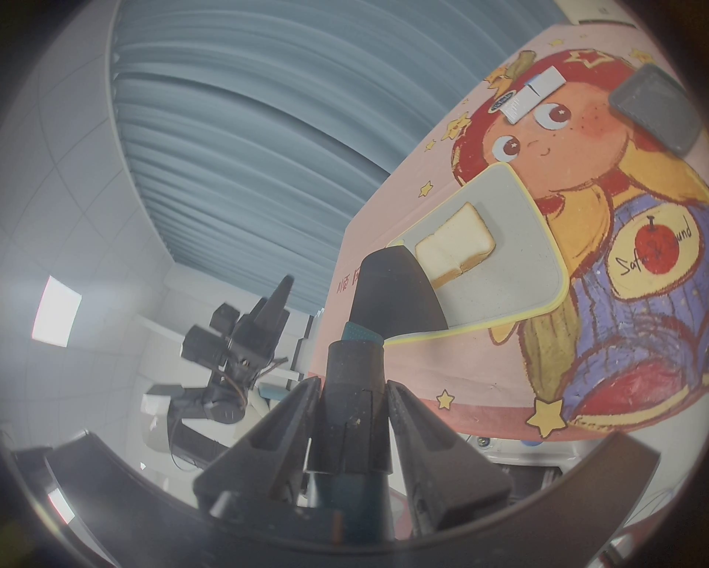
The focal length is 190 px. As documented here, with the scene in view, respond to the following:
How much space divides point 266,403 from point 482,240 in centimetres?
331.4

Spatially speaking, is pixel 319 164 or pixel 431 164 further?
pixel 319 164

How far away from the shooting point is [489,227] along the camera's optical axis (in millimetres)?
180

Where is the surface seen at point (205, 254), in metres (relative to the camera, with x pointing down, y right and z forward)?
(-0.390, -2.041, 2.213)

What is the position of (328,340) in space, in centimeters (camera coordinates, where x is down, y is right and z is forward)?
(14.6, -6.8, 47.8)

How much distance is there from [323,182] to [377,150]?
16.30 inches

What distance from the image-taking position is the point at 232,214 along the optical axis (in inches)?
58.74

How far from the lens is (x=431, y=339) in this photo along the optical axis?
0.20 m

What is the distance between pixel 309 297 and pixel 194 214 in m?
1.86

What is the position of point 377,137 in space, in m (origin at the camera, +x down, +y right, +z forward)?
(-0.736, 0.116, 0.824)

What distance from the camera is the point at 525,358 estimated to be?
0.11m

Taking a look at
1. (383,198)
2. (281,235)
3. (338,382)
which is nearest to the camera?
(338,382)

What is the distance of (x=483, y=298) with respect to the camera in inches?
6.40

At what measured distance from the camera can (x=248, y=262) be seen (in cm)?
218.5

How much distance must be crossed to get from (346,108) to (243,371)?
3.546 feet

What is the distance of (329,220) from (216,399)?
4.583 feet

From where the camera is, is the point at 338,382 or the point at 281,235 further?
the point at 281,235

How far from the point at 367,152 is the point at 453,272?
3.122 feet

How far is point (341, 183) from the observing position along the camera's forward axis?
1115mm

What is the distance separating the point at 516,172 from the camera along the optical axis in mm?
162

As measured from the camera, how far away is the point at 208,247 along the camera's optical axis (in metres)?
2.03

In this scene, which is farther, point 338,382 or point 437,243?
point 437,243

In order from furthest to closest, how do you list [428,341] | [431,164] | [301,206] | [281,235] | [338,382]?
[281,235] > [301,206] > [431,164] > [428,341] > [338,382]
